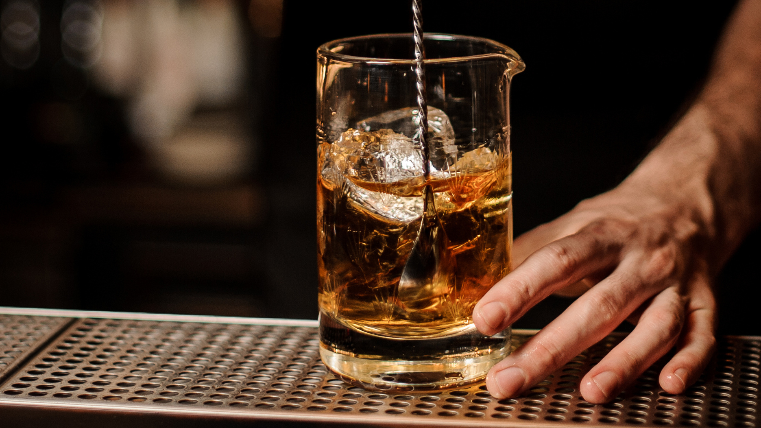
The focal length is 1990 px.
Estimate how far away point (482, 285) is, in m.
0.866
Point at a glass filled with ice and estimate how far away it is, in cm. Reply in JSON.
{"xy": [411, 206], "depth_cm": 84.1}
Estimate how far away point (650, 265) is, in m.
0.930
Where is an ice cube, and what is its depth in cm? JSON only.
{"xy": [408, 124], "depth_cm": 84.8}
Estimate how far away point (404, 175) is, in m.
0.839
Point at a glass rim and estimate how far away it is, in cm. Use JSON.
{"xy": [406, 36], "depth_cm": 88.6}
